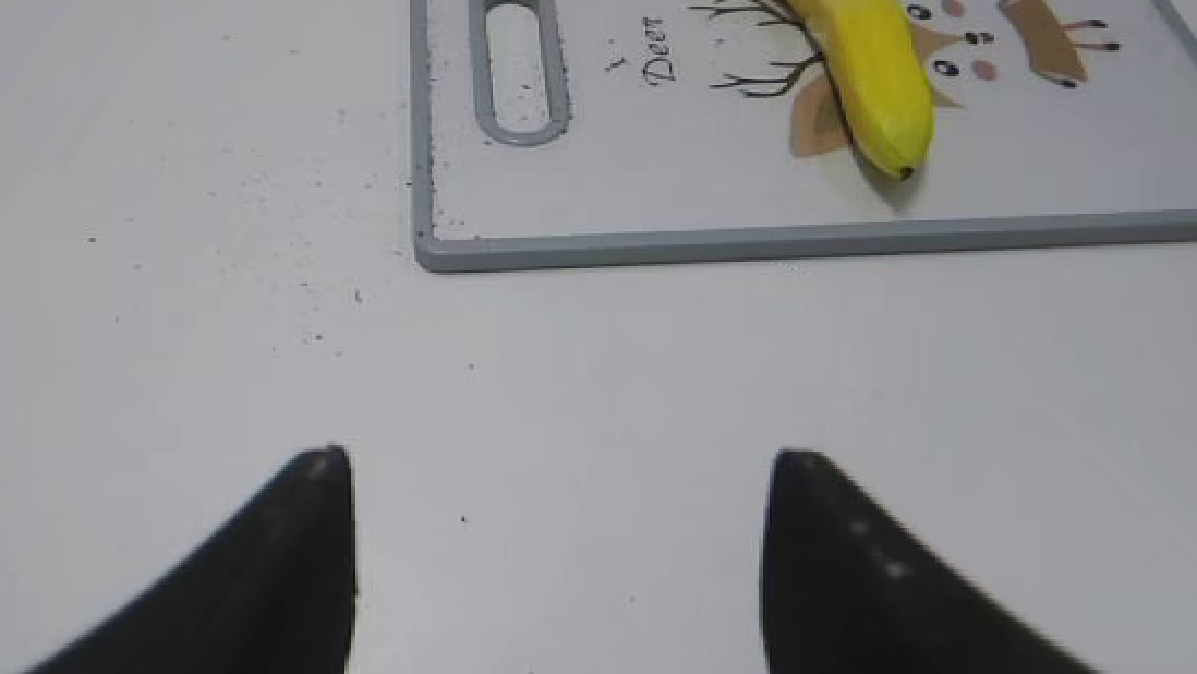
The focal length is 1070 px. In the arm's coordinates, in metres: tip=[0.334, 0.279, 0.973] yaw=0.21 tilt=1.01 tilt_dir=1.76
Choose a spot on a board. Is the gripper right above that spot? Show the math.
Board: at (1145, 145)
Where the gripper would land: below the picture
Offset right in the picture ≈ 0.254 m
Offset up in the picture ≈ 0.262 m
Picture right, in the arm's axes = (cos(yaw), sin(yaw)) = (cos(0.21), sin(0.21)) = (0.978, 0.208)
Picture up, in the arm's axes = (-sin(yaw), cos(yaw)) = (-0.208, 0.978)
Move = offset right × picture right + offset up × picture up = 0.254 × (0.978, 0.208) + 0.262 × (-0.208, 0.978) = (0.194, 0.309) m
Target = tip + move = (0.334, 0.279) + (0.194, 0.309) = (0.528, 0.588) m
Length of the move = √(0.194² + 0.309²) = 0.365 m
Lined up (within 0.02 m)? 0.365 ≥ 0.02, so no
